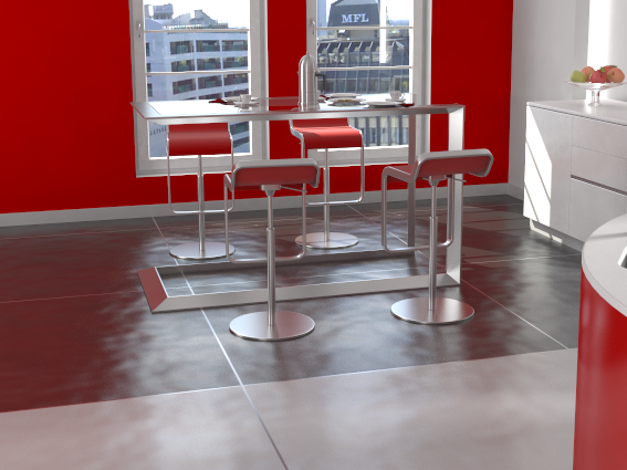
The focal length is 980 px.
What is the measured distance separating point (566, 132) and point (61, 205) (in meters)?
3.56

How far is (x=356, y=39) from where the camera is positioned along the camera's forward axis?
750 cm

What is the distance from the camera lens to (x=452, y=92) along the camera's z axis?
25.2ft

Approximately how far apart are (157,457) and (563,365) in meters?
1.83

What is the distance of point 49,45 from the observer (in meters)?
6.79

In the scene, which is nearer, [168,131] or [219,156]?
[168,131]

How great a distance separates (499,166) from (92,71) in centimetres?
329

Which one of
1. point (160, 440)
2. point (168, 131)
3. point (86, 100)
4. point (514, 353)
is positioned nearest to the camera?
point (160, 440)

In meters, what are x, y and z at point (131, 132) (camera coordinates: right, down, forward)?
(-1.32, -0.75, 7.08)

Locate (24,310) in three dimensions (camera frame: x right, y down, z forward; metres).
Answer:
(-1.49, 0.39, 5.08)

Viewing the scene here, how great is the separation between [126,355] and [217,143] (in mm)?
1872

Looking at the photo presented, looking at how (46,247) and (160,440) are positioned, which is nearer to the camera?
(160,440)

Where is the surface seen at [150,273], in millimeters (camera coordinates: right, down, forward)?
(-925, 218, 5604)

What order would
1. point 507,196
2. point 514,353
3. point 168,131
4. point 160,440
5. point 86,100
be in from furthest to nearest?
1. point 507,196
2. point 86,100
3. point 168,131
4. point 514,353
5. point 160,440

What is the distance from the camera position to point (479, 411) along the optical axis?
12.5 ft

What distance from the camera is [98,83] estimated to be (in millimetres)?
6943

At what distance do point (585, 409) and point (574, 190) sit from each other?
376 cm

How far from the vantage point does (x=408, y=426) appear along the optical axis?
368 centimetres

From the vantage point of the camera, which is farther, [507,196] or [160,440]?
[507,196]

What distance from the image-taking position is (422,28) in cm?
763

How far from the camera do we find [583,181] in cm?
596

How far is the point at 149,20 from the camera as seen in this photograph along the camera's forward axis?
278 inches

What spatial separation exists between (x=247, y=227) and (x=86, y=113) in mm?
1412
